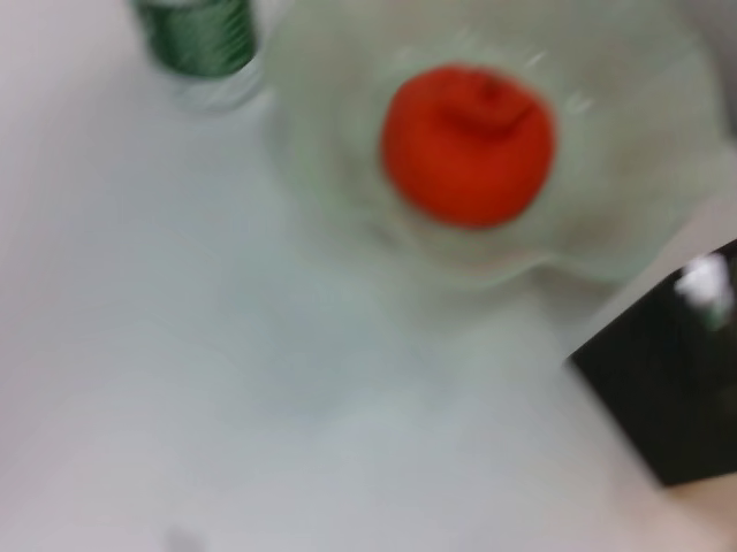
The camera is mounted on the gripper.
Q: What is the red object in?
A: The red object is in a pale bowl with a wavy rim.
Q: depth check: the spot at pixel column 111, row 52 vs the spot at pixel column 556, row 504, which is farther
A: spot at pixel column 111, row 52
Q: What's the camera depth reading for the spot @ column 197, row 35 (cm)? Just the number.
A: 31.5
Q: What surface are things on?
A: A plain whitish surface
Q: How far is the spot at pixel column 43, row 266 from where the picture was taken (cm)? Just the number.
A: 33.7
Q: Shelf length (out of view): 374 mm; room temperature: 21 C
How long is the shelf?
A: The shelf is 374 mm long.
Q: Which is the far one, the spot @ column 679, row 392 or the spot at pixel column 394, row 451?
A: spot at pixel column 394, row 451
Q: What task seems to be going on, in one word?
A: Unclear
